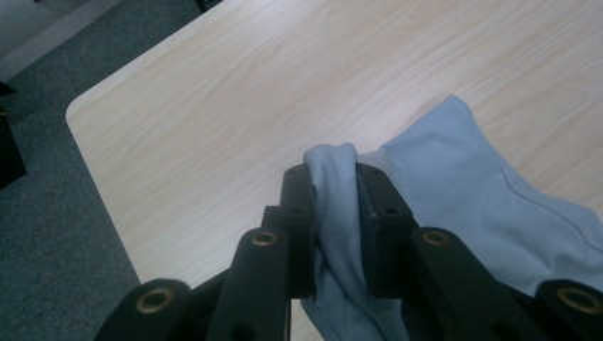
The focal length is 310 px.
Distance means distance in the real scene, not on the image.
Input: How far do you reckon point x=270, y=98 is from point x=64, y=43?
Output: 139.8 centimeters
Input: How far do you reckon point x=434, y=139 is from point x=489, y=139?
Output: 6.5 centimeters
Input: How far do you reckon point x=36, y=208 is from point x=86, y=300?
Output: 39.5 centimeters
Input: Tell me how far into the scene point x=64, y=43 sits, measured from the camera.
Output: 127.5 centimeters
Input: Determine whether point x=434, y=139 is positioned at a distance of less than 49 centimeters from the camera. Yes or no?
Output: Yes
